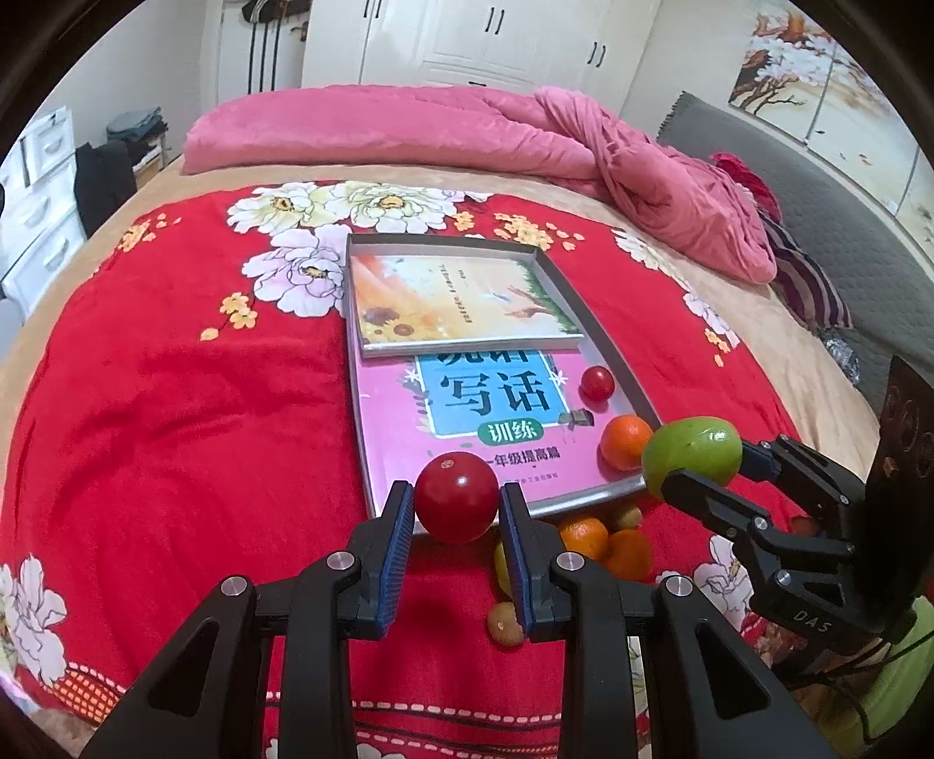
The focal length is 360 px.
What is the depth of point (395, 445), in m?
0.23
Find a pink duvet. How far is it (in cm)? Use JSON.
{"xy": [467, 135], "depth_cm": 58.6}
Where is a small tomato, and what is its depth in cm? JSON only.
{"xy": [597, 383], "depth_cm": 28.1}
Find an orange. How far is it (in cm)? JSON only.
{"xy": [625, 441], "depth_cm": 23.3}
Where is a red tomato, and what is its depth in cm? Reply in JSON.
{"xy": [457, 497], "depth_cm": 11.0}
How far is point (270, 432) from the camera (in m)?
0.22
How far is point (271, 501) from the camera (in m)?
0.19
